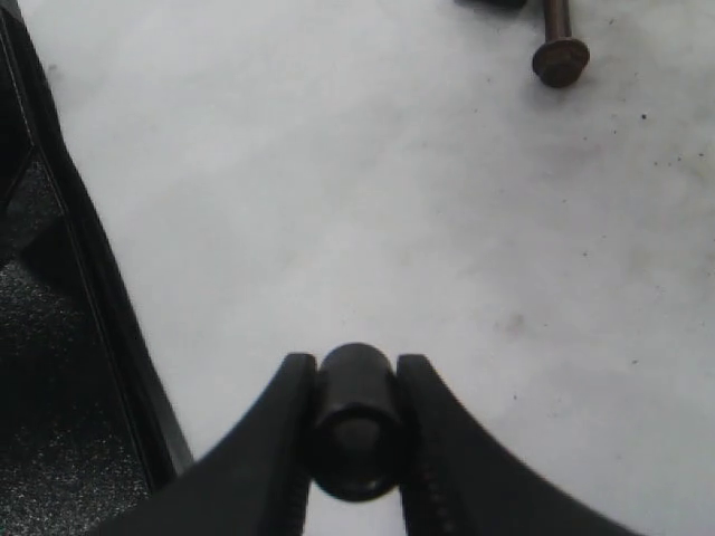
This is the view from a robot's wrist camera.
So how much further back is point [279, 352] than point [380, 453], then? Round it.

About 11 cm

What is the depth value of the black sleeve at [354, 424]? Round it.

About 9 cm

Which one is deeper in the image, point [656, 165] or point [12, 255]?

Point [12, 255]

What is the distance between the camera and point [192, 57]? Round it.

About 28 cm

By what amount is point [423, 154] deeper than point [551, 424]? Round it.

About 5 cm

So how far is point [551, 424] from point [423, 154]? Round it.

About 11 cm

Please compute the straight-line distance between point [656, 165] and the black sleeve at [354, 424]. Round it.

About 16 cm

